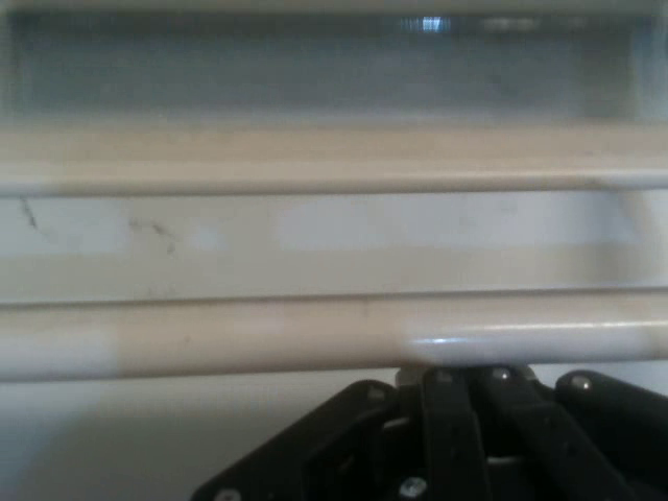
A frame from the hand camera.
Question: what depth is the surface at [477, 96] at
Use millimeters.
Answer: about 297 mm

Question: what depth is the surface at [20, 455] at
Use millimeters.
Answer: about 260 mm

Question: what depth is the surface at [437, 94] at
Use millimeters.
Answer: about 296 mm

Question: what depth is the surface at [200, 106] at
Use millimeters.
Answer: about 292 mm

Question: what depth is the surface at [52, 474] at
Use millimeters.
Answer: about 263 mm

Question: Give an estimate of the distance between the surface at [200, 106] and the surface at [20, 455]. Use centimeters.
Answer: about 16.7 cm

